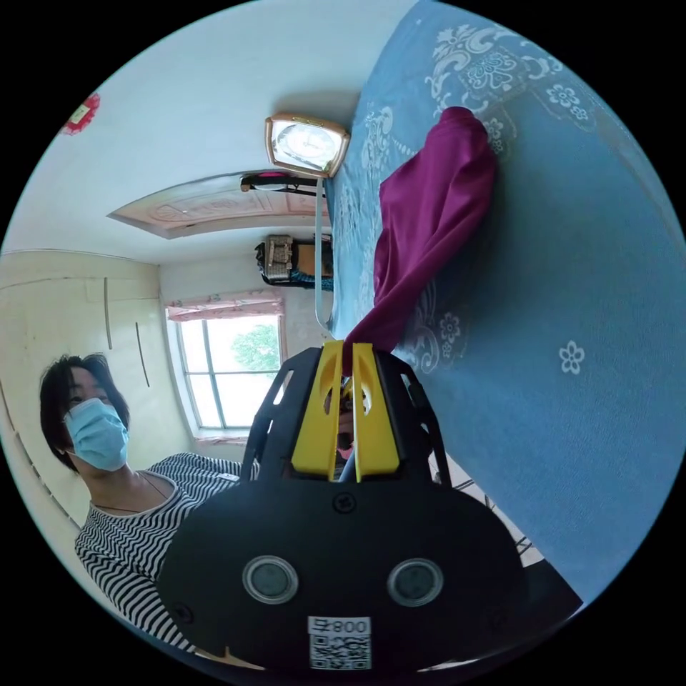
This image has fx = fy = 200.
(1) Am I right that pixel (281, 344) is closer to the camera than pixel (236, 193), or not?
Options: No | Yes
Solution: No
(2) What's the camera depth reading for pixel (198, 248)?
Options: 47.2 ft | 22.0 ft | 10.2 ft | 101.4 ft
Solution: 10.2 ft
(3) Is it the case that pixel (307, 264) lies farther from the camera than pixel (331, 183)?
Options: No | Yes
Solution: Yes
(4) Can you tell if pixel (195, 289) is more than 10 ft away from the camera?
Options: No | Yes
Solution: Yes
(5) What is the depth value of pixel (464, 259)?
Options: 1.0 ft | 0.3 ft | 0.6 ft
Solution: 1.0 ft
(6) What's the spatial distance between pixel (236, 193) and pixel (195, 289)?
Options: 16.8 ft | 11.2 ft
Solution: 11.2 ft
